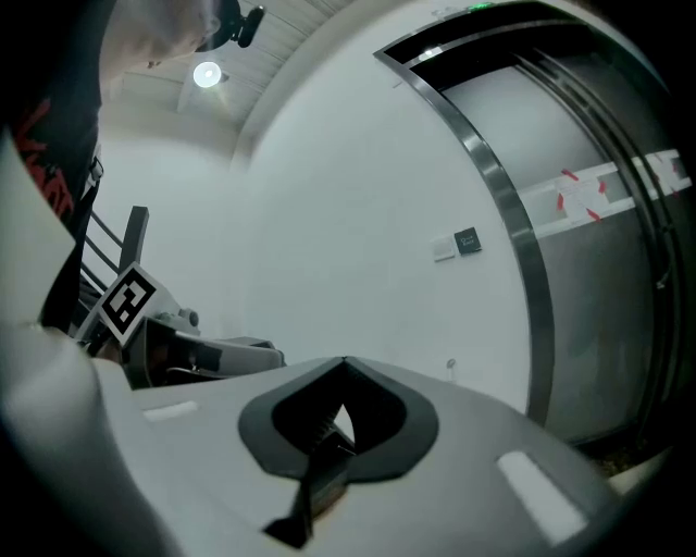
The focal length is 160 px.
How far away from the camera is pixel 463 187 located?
552mm

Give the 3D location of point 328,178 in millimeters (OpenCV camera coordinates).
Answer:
(-138, -688, 1048)

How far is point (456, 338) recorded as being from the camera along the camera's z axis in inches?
22.43

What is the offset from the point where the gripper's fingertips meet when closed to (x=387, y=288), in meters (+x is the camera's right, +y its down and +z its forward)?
(0.194, 0.003, 0.666)

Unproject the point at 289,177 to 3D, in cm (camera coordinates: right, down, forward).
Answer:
(-56.9, -96.0, 139.9)

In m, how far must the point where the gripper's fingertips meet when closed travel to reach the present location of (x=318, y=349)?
1.086

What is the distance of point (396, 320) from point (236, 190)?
314.2 cm

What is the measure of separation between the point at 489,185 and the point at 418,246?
38.7 cm

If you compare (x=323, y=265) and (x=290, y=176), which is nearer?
(x=323, y=265)

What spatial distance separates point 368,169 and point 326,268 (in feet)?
2.127

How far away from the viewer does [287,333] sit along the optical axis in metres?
1.323

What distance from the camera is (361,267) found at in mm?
869

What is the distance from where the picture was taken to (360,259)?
0.872 metres

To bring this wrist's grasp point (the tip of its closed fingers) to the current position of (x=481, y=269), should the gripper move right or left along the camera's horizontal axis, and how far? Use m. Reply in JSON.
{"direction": "right", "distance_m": 0.509}

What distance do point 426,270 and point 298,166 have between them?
1427 millimetres

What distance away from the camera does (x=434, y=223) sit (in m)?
0.638

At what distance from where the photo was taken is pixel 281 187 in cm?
149.3

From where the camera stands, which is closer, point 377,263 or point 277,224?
point 377,263

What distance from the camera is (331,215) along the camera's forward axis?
102.2 cm

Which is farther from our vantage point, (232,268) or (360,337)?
(232,268)

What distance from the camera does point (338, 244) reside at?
38.30 inches

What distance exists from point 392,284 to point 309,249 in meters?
0.664

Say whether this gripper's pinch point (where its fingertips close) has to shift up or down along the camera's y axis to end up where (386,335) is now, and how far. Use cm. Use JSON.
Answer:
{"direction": "down", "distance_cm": 23.3}

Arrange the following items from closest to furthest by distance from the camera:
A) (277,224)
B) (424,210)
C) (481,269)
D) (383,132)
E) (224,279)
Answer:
1. (481,269)
2. (424,210)
3. (383,132)
4. (277,224)
5. (224,279)

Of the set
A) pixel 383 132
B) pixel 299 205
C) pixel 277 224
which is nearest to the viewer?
pixel 383 132

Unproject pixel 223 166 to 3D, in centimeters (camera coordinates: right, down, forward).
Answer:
(-222.9, -196.2, 217.5)

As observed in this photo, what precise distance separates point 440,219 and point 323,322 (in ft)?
2.886
